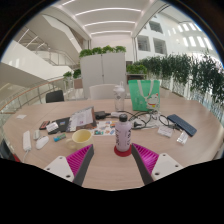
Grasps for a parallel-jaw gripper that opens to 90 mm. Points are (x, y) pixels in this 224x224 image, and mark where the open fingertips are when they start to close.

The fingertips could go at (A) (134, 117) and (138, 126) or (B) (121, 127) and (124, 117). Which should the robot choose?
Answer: B

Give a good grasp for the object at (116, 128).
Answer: [[113, 122], [132, 122]]

